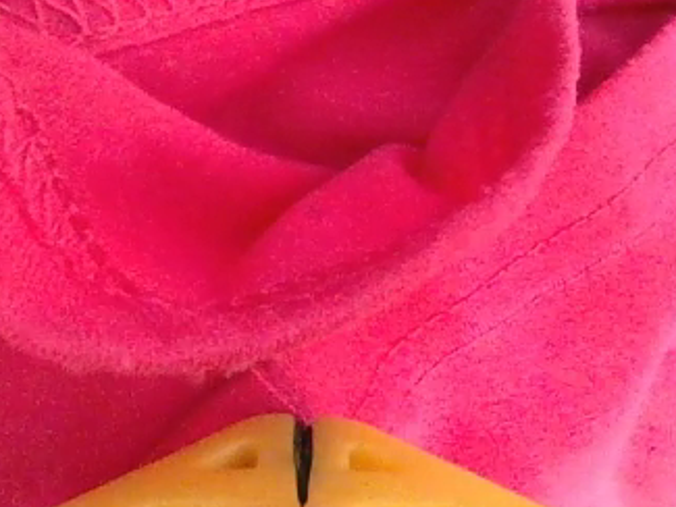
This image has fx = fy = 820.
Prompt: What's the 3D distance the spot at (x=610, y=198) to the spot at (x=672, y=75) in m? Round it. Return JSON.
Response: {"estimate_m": 0.02}

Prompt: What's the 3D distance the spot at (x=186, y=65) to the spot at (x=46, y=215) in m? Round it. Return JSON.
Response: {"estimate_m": 0.02}

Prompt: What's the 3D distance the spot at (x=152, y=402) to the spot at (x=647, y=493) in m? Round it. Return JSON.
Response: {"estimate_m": 0.09}

